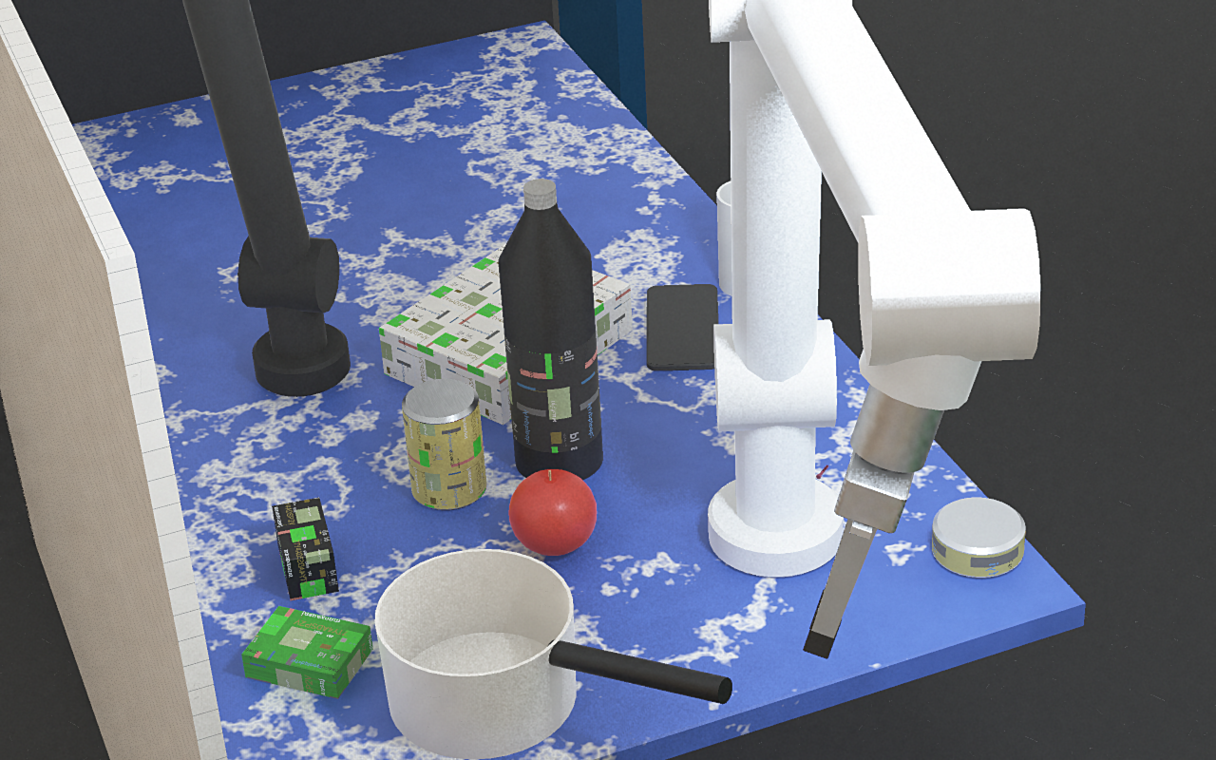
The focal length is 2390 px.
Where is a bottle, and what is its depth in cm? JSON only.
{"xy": [550, 340], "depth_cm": 225.4}
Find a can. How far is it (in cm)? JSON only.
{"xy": [978, 538], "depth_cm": 219.2}
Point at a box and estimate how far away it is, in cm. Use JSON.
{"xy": [305, 548], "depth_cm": 220.6}
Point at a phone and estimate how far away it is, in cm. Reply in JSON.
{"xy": [681, 327], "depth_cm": 256.0}
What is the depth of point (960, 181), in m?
4.060
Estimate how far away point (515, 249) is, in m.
2.228
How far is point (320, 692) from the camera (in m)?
2.105
